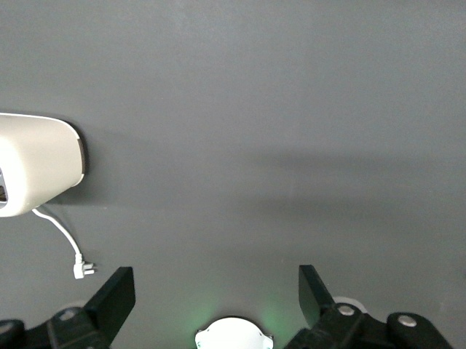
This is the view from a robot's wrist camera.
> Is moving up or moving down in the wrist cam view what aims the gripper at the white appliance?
up
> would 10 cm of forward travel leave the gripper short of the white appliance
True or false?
True.
